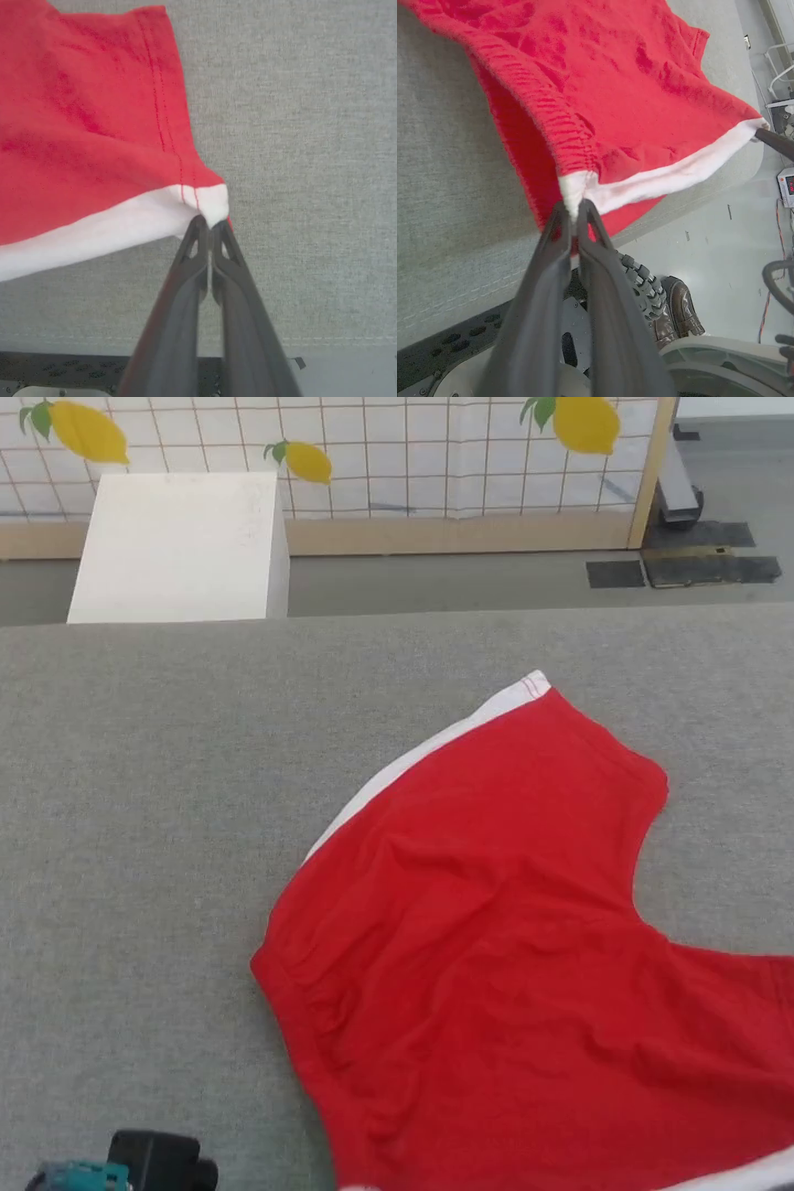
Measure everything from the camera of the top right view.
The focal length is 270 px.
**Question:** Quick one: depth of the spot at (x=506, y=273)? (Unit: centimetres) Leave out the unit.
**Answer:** 14

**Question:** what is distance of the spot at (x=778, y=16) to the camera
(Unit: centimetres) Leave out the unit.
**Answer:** 294

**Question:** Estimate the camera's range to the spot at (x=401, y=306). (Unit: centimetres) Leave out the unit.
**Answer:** 10

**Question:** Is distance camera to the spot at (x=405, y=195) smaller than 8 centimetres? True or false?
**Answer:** false

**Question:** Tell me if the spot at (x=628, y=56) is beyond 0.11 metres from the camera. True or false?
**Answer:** true

